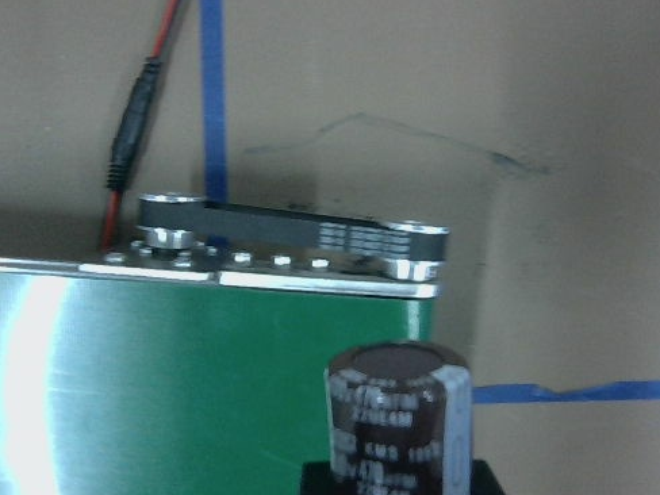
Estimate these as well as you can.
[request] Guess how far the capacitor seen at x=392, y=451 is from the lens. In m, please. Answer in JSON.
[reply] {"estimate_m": 0.120}
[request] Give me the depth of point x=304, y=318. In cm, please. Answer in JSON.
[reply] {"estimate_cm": 22.2}
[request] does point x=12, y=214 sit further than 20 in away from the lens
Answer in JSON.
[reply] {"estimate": false}
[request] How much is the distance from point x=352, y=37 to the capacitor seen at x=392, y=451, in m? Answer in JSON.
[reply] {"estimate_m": 0.202}
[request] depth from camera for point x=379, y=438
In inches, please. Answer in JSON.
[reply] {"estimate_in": 4.8}
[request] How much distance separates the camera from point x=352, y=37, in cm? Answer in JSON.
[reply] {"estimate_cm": 27.4}
